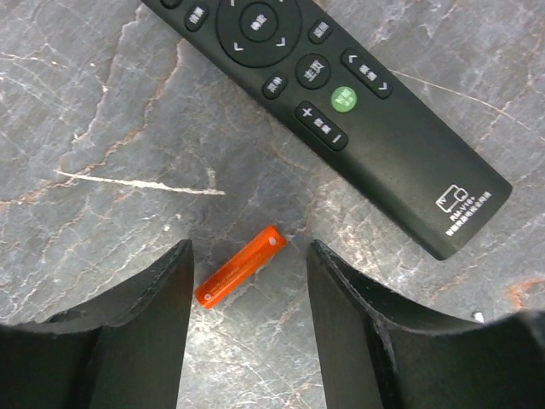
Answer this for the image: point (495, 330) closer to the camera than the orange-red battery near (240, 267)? Yes.
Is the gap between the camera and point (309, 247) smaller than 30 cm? Yes.
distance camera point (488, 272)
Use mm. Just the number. 159
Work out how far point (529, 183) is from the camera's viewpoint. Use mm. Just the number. 154
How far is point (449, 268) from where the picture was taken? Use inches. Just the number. 6.2
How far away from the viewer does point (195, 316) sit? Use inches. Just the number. 6.2
